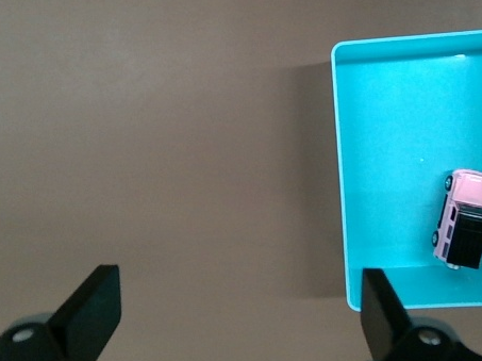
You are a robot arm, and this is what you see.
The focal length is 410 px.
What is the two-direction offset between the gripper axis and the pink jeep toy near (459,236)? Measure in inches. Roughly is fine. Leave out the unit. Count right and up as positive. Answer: (+10, -5)
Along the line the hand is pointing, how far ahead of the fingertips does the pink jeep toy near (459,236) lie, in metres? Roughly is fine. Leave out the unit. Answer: 0.35
